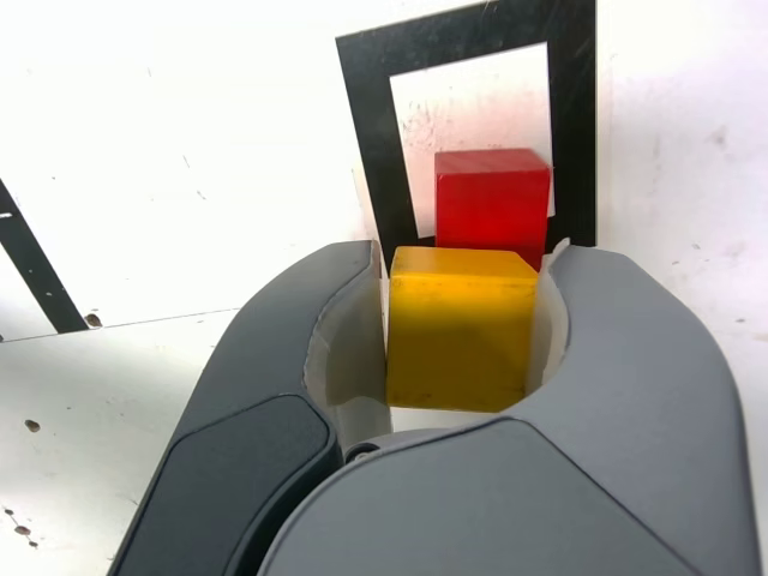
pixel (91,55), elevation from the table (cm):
0.0
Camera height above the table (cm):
20.4
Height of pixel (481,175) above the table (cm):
4.0
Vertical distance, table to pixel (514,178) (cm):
4.0
